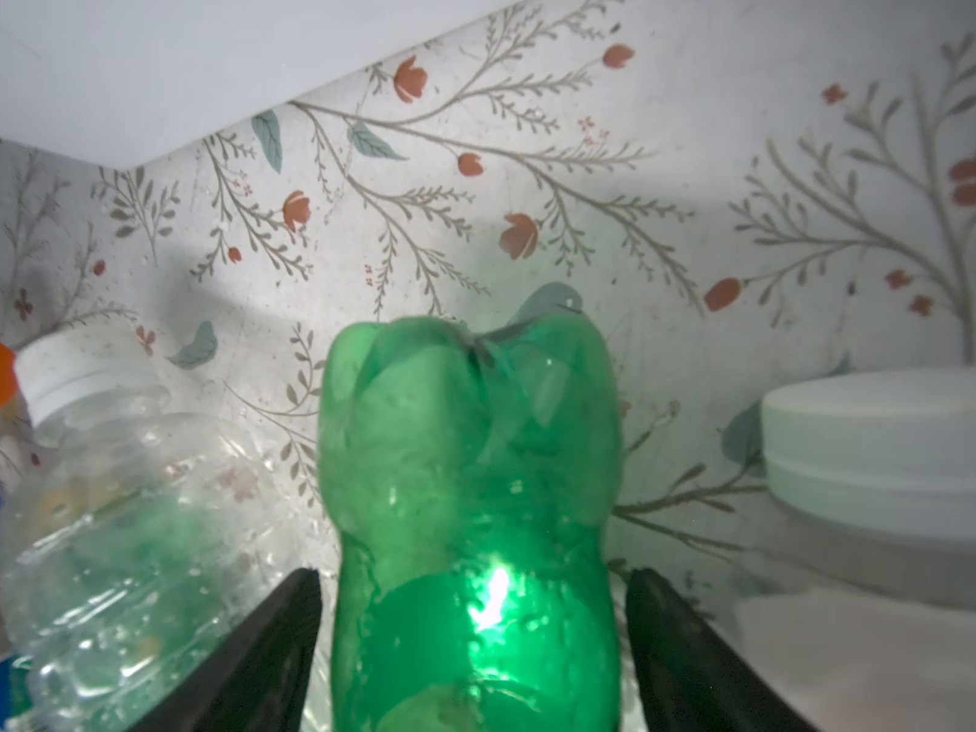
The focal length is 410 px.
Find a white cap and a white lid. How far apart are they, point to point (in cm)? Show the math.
White cap: at (83, 362), depth: about 12.1 cm
White lid: at (925, 453), depth: about 5.7 cm
Gap across the image: about 17.8 cm
Depth gap = 12.1 - 5.7 = 6.4 cm
Distance = sqrt(gap across the image^2 + depth gap^2) = sqrt(17.8^2 + 6.4^2) = 18.9 cm
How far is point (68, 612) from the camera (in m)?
0.091
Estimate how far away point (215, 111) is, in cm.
13.1
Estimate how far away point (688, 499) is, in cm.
10.3
